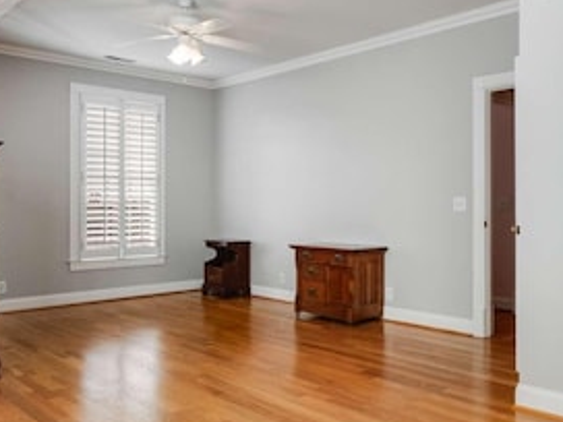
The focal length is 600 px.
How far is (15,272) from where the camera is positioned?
22.2 ft

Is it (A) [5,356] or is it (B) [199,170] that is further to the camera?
(B) [199,170]

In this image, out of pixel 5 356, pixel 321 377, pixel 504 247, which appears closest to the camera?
pixel 321 377

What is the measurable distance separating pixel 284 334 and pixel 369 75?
2711mm

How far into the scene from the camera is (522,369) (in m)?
3.24

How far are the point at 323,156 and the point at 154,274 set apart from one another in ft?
8.74

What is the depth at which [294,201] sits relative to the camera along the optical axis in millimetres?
7021

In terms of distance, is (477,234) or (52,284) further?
(52,284)

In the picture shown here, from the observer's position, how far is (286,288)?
23.3 feet

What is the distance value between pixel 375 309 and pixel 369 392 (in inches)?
88.5

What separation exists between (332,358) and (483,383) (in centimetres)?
115

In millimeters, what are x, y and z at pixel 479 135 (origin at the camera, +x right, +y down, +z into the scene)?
(1734, -660, 5057)

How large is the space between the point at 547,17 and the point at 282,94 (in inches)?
171

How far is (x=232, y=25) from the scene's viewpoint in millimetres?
5706

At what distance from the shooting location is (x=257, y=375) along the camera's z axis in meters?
4.08

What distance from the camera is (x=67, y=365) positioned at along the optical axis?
14.9 feet

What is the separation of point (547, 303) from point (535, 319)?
124 mm

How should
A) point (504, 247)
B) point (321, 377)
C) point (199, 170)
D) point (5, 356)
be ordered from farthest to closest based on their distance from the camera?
point (199, 170) > point (504, 247) > point (5, 356) > point (321, 377)

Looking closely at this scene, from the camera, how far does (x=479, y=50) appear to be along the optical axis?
5.04 meters

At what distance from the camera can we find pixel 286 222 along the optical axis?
23.4 ft

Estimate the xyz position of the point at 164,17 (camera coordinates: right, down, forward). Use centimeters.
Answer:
(-99, -170, 548)

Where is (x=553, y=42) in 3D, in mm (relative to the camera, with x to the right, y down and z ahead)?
(1468, -909, 3055)

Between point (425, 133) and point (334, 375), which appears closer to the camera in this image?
point (334, 375)
